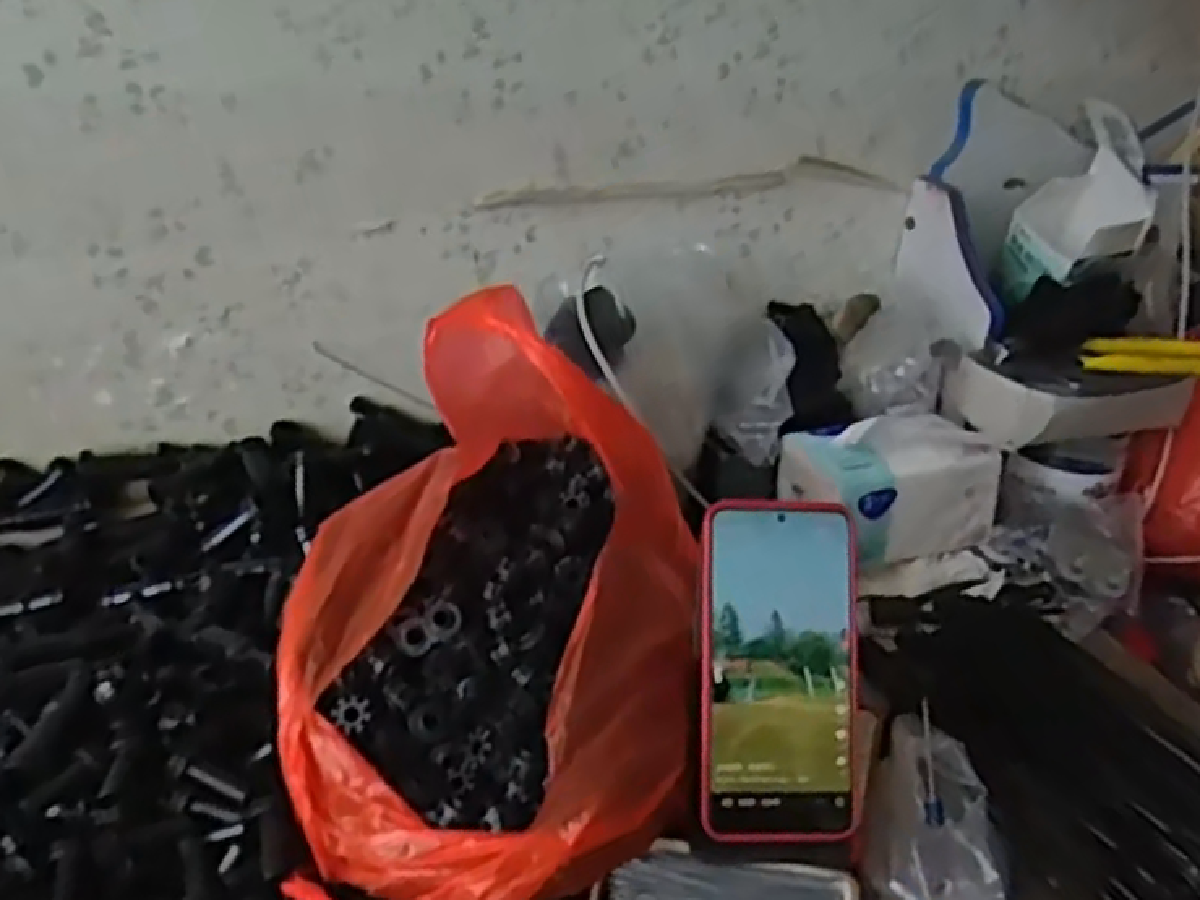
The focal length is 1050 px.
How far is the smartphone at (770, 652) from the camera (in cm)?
51.7
